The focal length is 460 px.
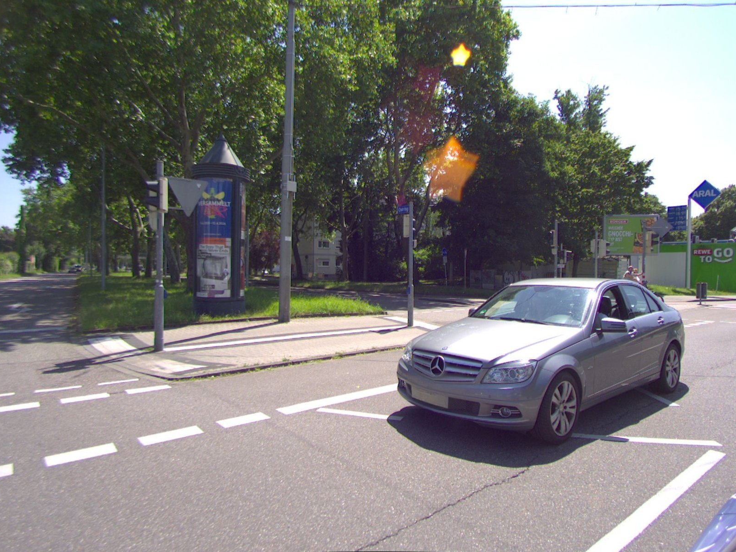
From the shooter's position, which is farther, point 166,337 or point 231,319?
point 231,319

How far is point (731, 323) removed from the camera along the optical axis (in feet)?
43.5

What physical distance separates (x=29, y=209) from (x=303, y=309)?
271 feet

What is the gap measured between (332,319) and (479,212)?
20518 mm

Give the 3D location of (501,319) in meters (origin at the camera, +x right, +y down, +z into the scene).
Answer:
(1.45, 0.45, 4.92)

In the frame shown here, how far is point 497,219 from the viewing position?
1267 inches

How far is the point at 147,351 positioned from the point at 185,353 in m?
0.84

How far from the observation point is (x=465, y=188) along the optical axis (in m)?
34.6

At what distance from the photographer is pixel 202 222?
44.5 feet

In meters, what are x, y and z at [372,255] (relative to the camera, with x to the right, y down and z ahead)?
(0.48, -2.04, 48.88)

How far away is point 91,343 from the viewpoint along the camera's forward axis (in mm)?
9547

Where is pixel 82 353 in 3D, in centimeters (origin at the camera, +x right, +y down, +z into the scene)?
(-525, 138, 857)

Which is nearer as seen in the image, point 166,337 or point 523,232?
point 166,337

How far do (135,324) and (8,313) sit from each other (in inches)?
266

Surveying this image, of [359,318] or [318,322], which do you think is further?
[359,318]

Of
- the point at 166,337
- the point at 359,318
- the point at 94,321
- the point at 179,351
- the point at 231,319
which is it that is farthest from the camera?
the point at 359,318

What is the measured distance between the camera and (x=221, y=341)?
32.7ft

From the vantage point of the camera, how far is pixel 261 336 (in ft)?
34.7

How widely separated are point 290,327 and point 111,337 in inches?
160

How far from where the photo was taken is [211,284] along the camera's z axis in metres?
13.5

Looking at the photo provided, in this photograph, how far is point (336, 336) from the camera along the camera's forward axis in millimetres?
10837

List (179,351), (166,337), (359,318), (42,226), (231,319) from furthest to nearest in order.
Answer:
(42,226) → (359,318) → (231,319) → (166,337) → (179,351)

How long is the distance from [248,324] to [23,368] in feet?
18.4
